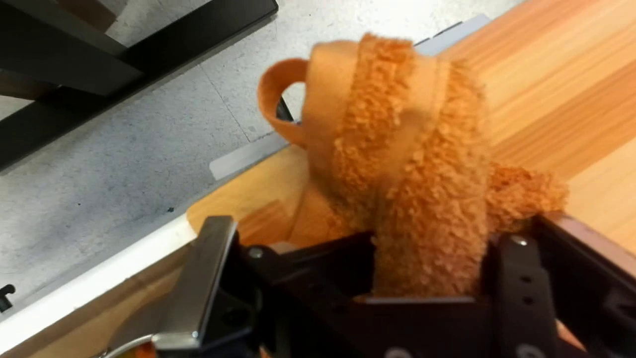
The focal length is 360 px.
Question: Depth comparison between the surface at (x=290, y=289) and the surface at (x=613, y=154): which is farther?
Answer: surface at (x=613, y=154)

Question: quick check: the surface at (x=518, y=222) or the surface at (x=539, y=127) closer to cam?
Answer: surface at (x=518, y=222)

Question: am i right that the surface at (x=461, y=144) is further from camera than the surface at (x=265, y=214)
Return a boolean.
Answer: False

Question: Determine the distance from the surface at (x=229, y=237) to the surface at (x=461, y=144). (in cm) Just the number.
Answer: 8.0

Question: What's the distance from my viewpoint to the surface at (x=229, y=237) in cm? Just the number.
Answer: 12.0

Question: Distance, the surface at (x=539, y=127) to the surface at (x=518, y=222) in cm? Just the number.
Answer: 5.4

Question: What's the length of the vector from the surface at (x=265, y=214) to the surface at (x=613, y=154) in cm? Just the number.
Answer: 15.4

